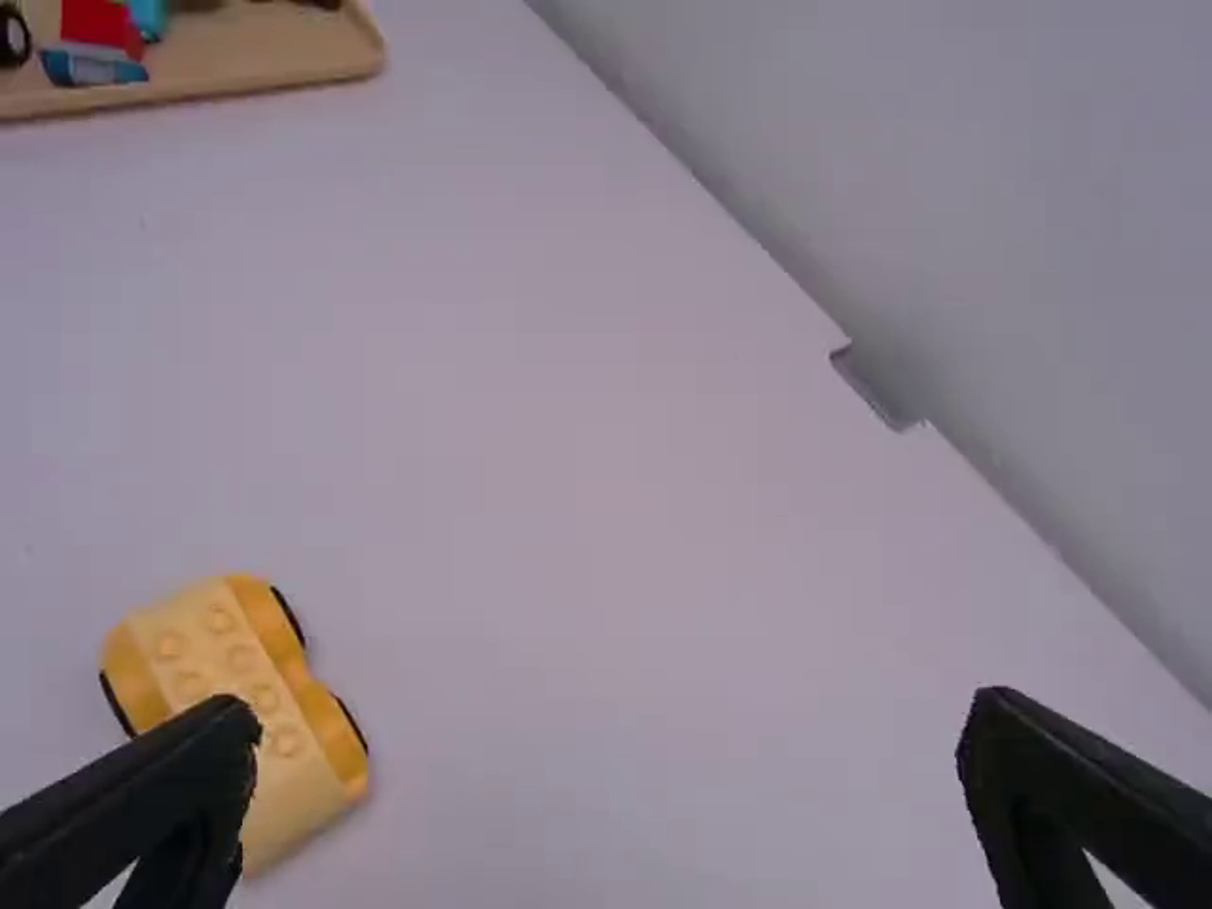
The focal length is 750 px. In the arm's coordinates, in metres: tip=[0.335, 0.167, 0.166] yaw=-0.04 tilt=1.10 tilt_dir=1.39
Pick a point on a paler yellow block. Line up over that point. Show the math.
Paler yellow block: at (224, 635)
Spot straight below the gripper: (456, 899)
Gap right in the image ≈ -0.090 m
Gap up in the image ≈ 0.071 m
Image right, in the arm's axes = (cos(yaw), sin(yaw)) = (cos(-0.04), sin(-0.04)) = (0.999, -0.040)
Image up, in the arm's axes = (-sin(yaw), cos(yaw)) = (0.040, 0.999)
Move = gap right × image right + gap up × image up = -0.090 × (0.999, -0.040) + 0.071 × (0.040, 0.999) = (-0.087, 0.075) m
Goal = tip + move = (0.335, 0.167) + (-0.087, 0.075) = (0.248, 0.242) m
Length of the move = √((-0.087)² + 0.075²) = 0.115 m
Lined up to begin with (within 0.02 m)? 0.115 ≥ 0.02, so no
